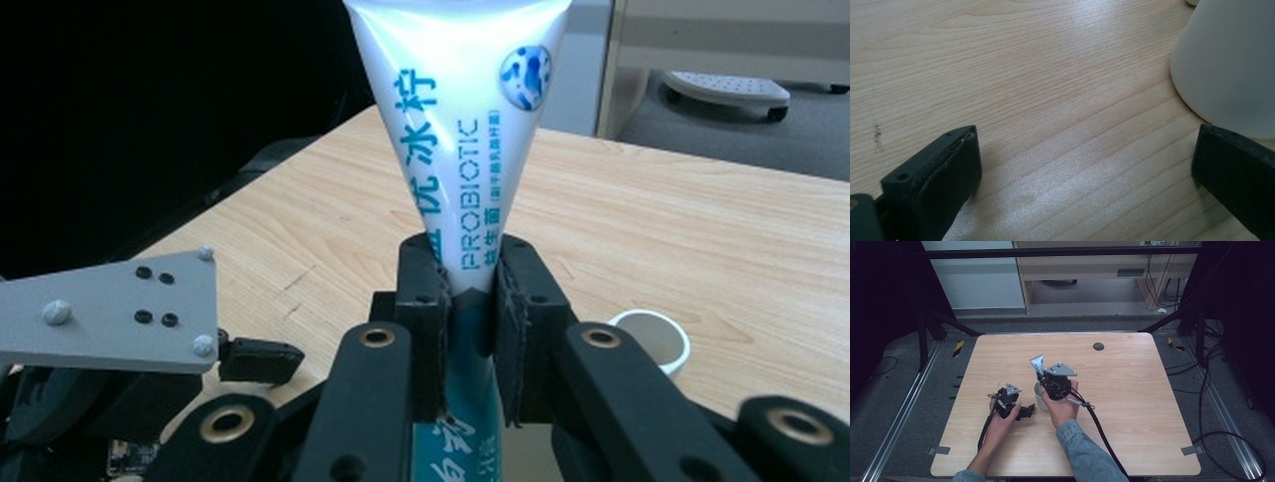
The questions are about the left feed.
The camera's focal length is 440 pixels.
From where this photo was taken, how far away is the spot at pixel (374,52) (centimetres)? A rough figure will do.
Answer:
7 centimetres.
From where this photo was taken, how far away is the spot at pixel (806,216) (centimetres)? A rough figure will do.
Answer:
30 centimetres.
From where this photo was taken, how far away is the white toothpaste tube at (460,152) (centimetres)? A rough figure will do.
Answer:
8 centimetres.
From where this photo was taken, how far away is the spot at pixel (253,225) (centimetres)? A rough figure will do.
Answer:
37 centimetres.
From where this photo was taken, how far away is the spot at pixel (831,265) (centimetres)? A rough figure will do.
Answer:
27 centimetres.
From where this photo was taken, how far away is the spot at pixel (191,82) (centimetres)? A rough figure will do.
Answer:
125 centimetres.
